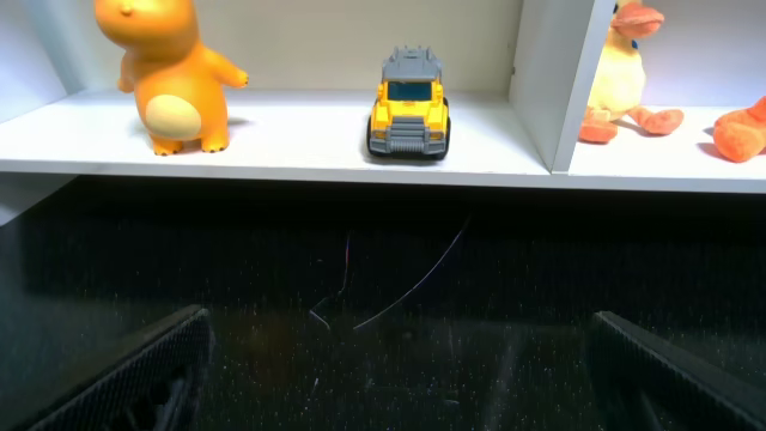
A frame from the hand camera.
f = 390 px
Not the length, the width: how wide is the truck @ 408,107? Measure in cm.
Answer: 5.4
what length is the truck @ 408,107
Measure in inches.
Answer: 3.2
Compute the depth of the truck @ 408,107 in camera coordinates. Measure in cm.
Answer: 28.2
